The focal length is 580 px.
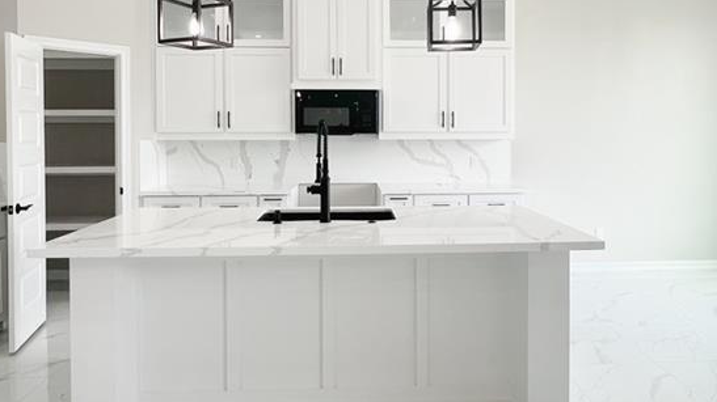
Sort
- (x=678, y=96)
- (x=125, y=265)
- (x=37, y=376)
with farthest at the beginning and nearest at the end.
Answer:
(x=678, y=96) → (x=37, y=376) → (x=125, y=265)

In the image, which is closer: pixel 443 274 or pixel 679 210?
pixel 443 274

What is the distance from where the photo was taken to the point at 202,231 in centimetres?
255

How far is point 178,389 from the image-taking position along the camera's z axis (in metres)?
2.77

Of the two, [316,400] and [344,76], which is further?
[344,76]

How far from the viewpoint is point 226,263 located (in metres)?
2.69

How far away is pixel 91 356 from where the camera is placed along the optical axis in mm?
2529

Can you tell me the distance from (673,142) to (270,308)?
4.27 metres

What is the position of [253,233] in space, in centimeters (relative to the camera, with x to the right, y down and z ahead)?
(-44, 13, 248)

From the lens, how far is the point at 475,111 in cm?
479

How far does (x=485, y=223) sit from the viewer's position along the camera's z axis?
2.71 meters

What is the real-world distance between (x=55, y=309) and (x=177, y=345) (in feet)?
7.57

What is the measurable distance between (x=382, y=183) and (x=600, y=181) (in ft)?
6.68

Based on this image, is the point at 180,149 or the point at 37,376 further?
the point at 180,149

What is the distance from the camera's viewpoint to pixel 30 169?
147 inches

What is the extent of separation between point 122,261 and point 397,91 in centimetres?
286

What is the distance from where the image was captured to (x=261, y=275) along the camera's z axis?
2.70 metres

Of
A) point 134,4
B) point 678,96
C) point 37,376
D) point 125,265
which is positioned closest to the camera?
point 125,265

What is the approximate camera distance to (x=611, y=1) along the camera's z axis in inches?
199

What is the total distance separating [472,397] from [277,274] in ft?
3.51

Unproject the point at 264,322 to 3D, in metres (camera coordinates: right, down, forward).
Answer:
(-0.42, 0.54, 2.73)

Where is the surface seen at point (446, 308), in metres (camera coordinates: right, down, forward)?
(0.41, 0.49, 2.73)

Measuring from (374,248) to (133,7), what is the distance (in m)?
3.20
